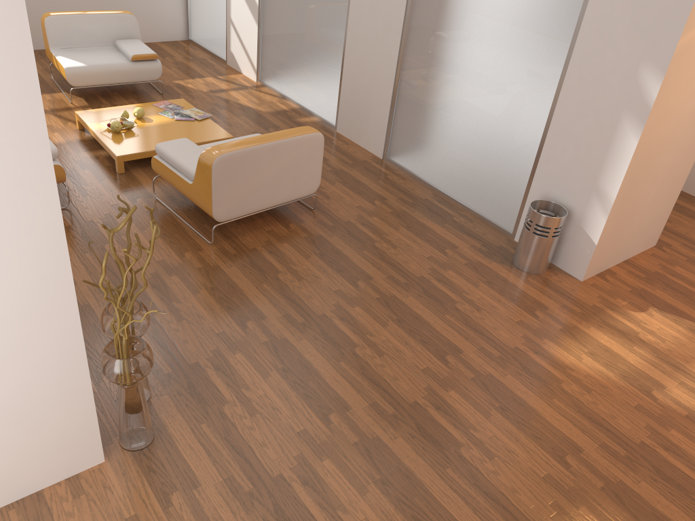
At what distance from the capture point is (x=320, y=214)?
14.8ft

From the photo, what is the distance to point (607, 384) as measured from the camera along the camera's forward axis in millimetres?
3294

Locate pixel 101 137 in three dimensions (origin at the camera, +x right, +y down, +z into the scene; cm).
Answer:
(-198, -99, 485)

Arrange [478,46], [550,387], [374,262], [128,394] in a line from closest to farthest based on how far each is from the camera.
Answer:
1. [128,394]
2. [550,387]
3. [374,262]
4. [478,46]

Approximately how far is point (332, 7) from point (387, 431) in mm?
4104

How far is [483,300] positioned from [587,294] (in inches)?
29.9

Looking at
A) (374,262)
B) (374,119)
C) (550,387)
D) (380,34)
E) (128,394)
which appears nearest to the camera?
(128,394)

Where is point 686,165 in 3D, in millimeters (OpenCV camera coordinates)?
(2389, -667, 4242)

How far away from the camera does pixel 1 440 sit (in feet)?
7.13

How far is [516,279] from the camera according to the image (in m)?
4.07

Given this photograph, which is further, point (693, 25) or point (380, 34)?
point (380, 34)

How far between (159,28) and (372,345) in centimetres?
611

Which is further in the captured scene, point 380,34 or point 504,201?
point 380,34

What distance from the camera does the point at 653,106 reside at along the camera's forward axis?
3459mm

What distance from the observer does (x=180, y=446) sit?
8.70ft

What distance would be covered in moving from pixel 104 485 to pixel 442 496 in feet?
4.62

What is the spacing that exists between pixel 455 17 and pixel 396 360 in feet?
8.70

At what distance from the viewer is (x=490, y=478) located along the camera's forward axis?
8.84ft

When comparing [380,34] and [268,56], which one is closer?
[380,34]

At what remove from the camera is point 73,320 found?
6.91 ft

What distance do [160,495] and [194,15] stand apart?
266 inches

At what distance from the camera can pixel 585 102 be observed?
12.4 ft

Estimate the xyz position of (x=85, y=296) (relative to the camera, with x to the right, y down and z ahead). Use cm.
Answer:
(-149, 21, 342)
